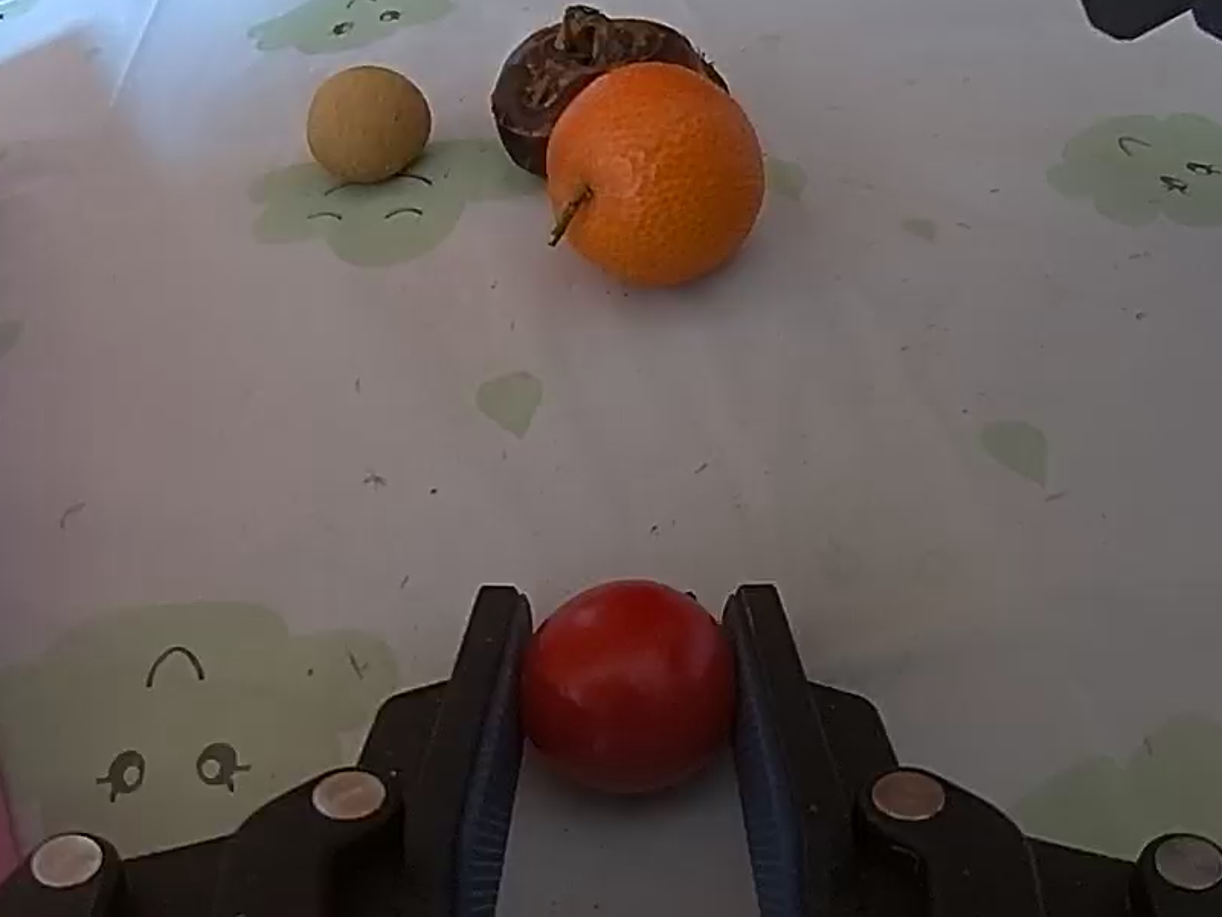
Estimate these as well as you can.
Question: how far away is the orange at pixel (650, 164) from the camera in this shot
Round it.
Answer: 15 cm

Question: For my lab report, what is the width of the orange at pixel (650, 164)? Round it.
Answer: 4 cm

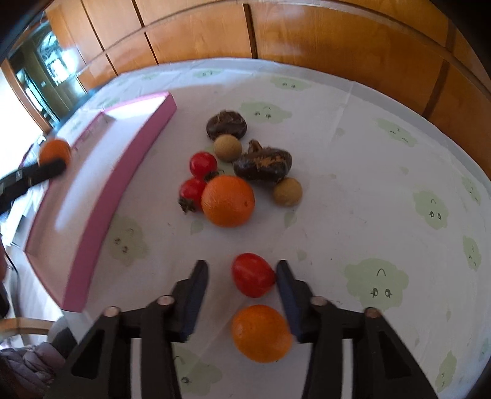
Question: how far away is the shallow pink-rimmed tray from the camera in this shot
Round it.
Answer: 19 cm

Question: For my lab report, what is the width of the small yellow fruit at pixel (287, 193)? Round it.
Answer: 2 cm

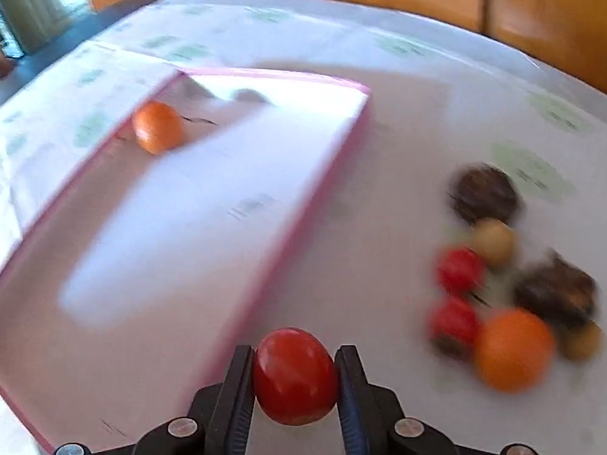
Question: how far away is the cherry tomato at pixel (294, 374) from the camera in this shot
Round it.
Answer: 10 cm

